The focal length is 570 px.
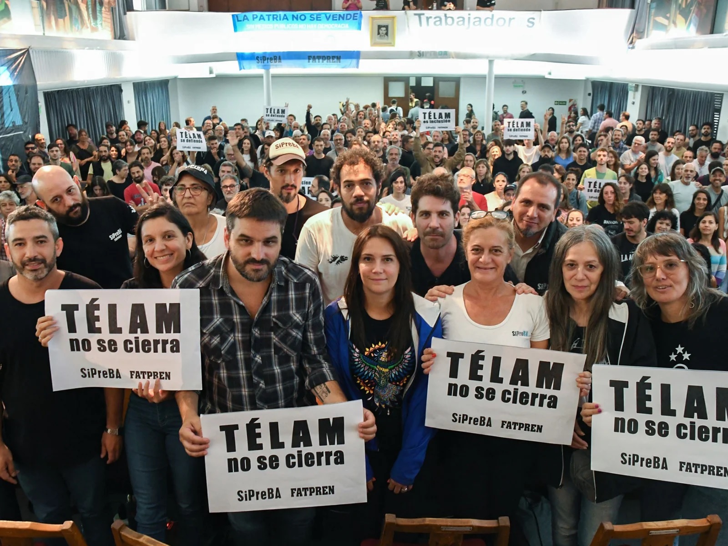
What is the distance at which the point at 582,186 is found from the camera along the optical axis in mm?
7418

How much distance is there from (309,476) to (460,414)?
2.33 ft

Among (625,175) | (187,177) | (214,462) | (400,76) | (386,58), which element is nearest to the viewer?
(214,462)

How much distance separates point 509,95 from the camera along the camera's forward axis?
2134 centimetres

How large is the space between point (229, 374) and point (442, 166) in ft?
20.6

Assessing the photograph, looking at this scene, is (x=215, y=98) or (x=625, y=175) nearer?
(x=625, y=175)

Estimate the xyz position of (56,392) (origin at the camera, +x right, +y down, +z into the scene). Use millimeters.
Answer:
(-1333, 520, 2467)

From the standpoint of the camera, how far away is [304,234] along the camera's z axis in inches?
127

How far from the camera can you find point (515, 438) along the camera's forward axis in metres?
2.55

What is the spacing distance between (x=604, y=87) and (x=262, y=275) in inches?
773

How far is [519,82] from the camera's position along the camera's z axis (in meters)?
21.1

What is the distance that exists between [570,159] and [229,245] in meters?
8.42

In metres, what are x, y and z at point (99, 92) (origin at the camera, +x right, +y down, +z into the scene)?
(-6.57, -4.48, 14.11)

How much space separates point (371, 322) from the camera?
2.47m

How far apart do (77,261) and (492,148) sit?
713cm

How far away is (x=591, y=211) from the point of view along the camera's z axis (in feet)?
20.0

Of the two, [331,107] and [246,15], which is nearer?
[246,15]

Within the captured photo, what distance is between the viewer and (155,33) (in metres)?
14.8

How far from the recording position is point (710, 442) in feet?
7.73

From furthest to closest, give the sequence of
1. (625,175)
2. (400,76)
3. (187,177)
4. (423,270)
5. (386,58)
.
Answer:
(400,76)
(386,58)
(625,175)
(187,177)
(423,270)

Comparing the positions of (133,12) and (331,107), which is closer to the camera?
(133,12)

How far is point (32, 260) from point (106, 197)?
1402mm

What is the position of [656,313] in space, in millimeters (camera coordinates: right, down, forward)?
(1304, 180, 2537)
